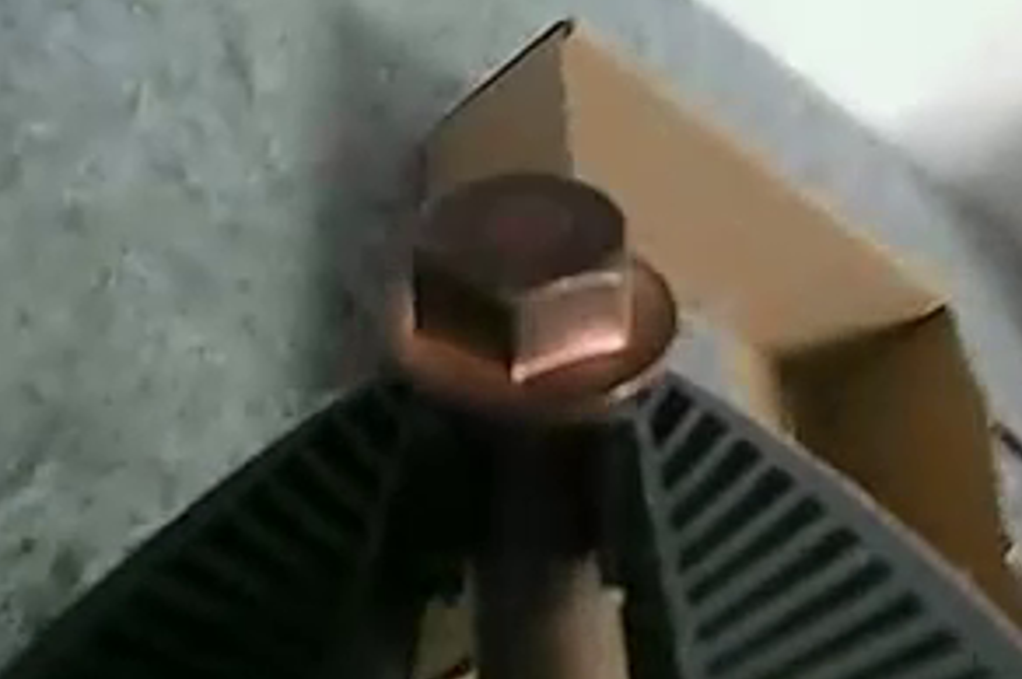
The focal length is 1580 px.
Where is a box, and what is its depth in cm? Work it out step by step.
Position in the image: (841, 344)
Endpoints: (479, 87), (992, 466)
Apparent size = sqrt((992 - 479)^2 + (466 - 87)^2) = 638 px
True size: about 16.0 cm
Depth = focal length * true size / apparent size = 1580 * 16.0 / 638 = 39.6 cm
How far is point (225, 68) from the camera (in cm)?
32.4
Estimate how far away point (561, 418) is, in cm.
10.8
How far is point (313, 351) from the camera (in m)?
0.29
